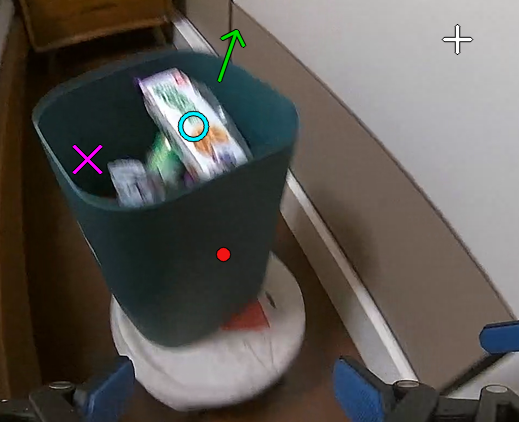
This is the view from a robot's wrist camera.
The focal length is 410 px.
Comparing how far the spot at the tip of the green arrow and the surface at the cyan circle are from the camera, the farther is the spot at the tip of the green arrow.
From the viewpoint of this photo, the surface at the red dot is 39.9 cm away.
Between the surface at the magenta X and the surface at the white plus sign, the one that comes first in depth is the surface at the white plus sign.
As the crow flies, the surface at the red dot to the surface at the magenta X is 21.1 cm.
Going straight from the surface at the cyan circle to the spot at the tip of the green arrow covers 56.5 cm.
